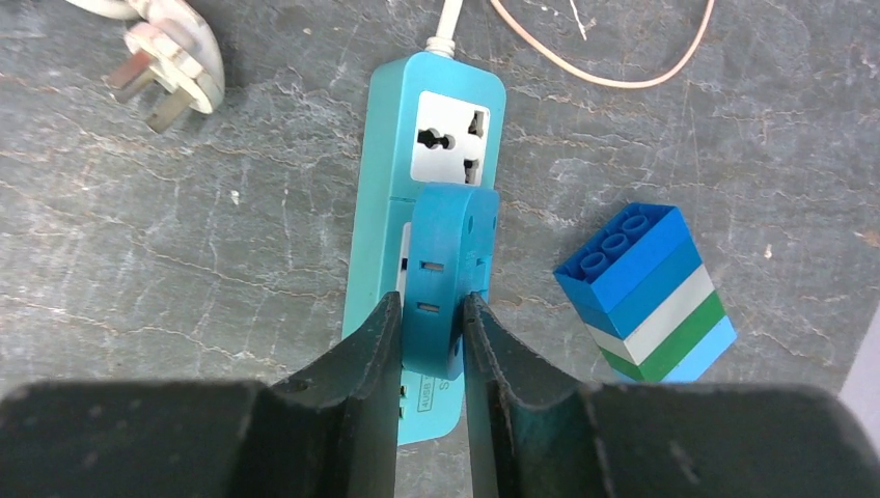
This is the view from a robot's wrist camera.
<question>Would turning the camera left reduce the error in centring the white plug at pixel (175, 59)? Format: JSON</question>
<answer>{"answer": "yes"}</answer>
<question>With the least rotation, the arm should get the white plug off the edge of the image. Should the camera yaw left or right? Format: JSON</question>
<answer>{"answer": "right"}</answer>
